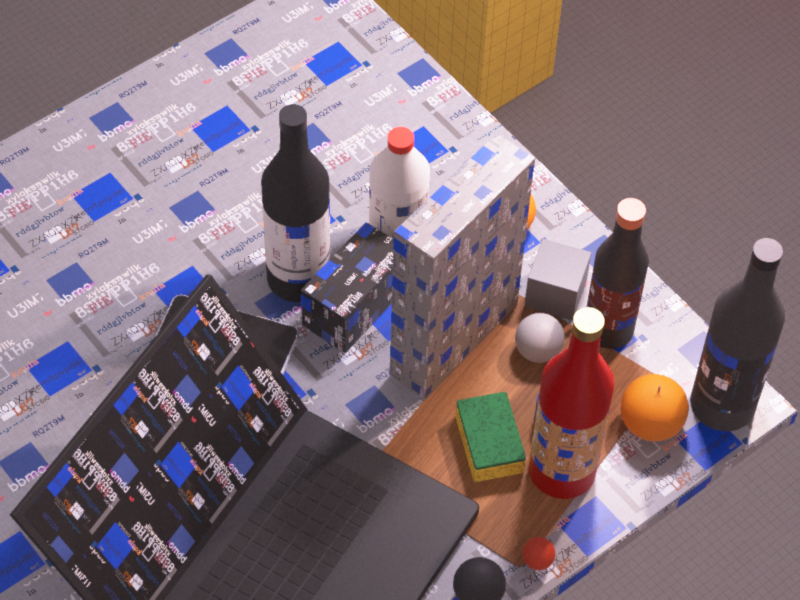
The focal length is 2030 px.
Input: Is the point at 345,562 or is the point at 16,97 the farther one from the camera?
Output: the point at 16,97
Input: Roughly how far is the box at 459,265 from the bottle at 620,275 in the actual scene? I need it in metres. No need to be exact.
Output: about 0.2 m
Input: Estimate the distance between the camera and the bottle at 620,275. I need it in metres. No need to be exact.
Output: about 2.2 m
